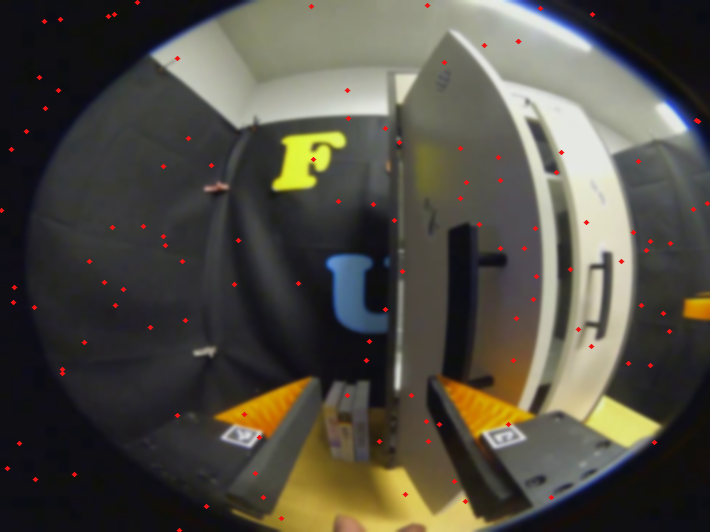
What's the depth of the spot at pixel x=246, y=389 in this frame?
720 millimeters

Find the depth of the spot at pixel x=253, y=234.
833 millimeters

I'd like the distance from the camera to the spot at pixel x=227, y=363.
724 millimeters

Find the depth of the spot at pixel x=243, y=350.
750 millimeters

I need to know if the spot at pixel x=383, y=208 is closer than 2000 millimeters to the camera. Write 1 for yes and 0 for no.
1

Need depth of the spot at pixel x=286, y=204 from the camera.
872 millimeters

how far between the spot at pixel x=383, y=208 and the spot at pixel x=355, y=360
668 millimeters

